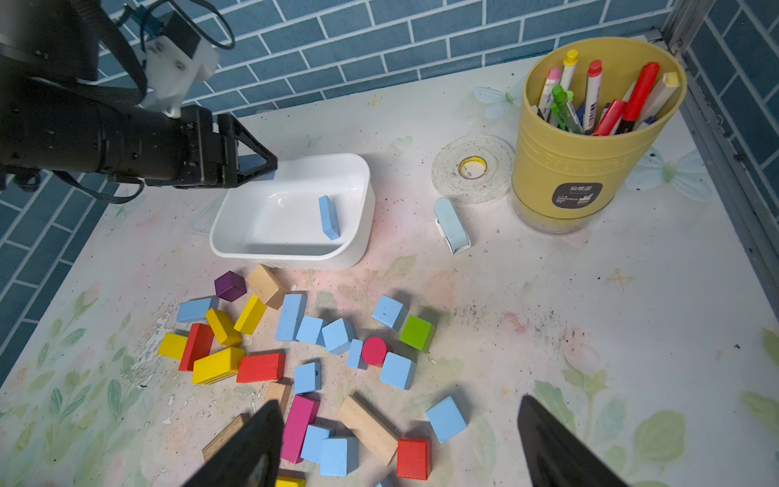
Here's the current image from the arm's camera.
After a left-right mirror of this image, would the yellow cup sit in the left or right half? Answer: Left
From this camera angle, which side of the yellow cup should you avoid searching to find the blue block at (444, 416): right or left? Answer: Right
